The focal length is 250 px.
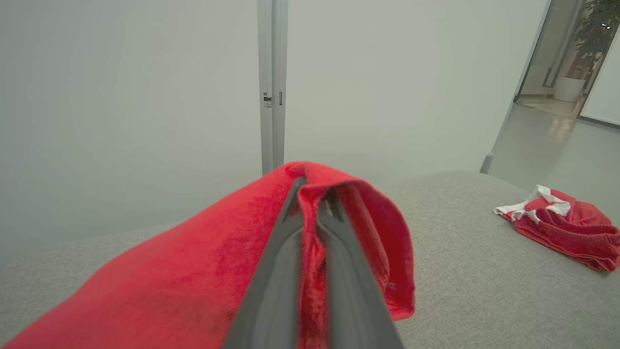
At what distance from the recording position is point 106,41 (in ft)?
1.469

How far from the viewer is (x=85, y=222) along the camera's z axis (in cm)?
57.3

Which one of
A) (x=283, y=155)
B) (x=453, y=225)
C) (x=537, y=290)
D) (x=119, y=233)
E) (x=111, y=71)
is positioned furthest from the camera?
(x=283, y=155)

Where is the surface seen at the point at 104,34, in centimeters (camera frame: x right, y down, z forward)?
(-38.8, -26.5, 44.1)

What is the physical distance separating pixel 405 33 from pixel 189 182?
71.8 cm

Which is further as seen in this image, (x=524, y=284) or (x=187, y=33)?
(x=187, y=33)

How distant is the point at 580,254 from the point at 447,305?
25.0 cm

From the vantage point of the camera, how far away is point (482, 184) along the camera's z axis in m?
0.559

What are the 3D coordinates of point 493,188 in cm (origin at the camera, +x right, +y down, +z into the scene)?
(39.6, 3.1, 54.2)

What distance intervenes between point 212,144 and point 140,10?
30.1 cm

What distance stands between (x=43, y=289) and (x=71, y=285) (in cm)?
3.1

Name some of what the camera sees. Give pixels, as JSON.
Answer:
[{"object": "red garment", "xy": [181, 261]}]

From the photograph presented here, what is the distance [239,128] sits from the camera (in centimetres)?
62.5

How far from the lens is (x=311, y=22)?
59.1 centimetres

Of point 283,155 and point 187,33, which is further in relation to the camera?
point 283,155

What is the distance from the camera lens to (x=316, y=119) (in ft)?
2.335

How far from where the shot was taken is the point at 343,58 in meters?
0.661

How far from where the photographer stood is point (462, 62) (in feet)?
2.697
